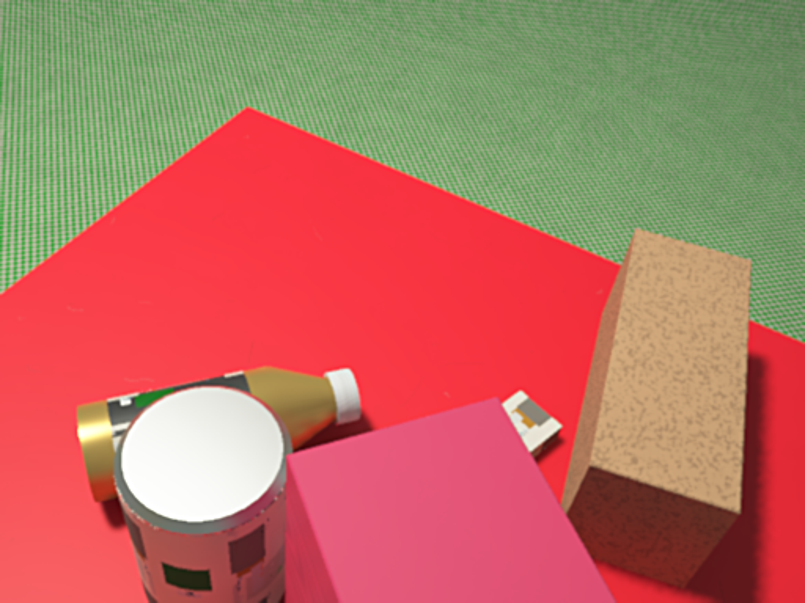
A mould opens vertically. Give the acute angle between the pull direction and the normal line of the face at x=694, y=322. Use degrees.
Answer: 0
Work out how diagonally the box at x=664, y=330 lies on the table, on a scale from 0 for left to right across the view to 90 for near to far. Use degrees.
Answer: 72
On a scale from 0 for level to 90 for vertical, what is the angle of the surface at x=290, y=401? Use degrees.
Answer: 35
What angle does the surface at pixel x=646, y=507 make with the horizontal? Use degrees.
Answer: 90
